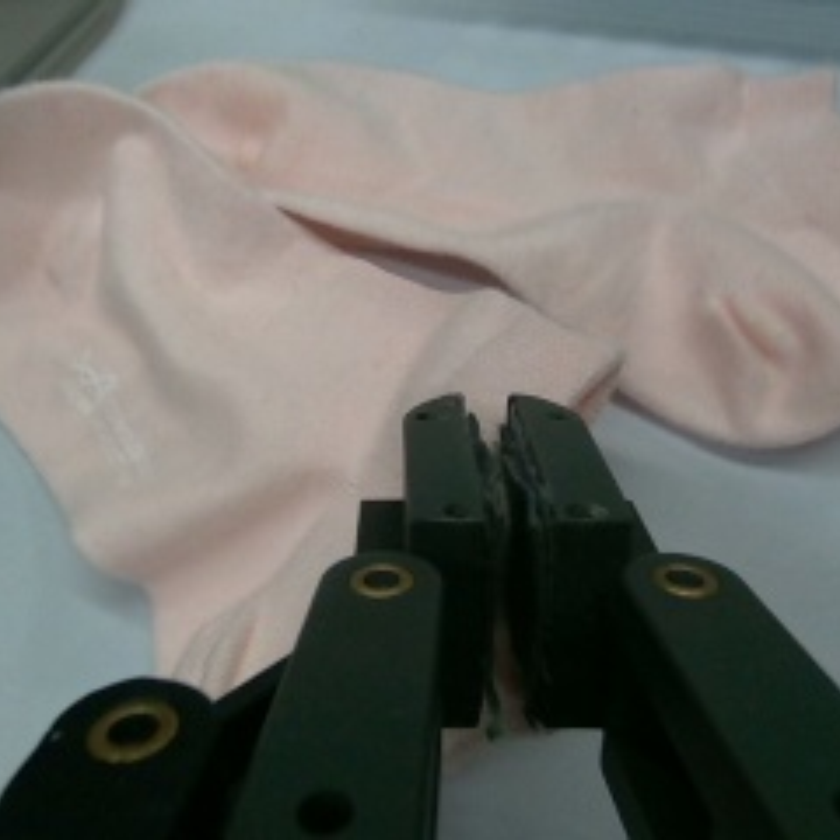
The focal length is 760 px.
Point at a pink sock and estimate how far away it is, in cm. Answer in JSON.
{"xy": [687, 211], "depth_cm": 14.8}
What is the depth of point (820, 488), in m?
0.12
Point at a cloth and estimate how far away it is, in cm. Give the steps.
Pixel: (166, 323)
Edge pixels: (16, 433), (830, 84)
Apparent size = sqrt((830 - 16)^2 + (433 - 84)^2) = 886 px
True size ≈ 19.2 cm
Distance from the camera = focal length * true size / apparent size = 760 * 19.2 / 886 = 16.5 cm
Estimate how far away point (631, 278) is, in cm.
13.9
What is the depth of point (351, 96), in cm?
18.8
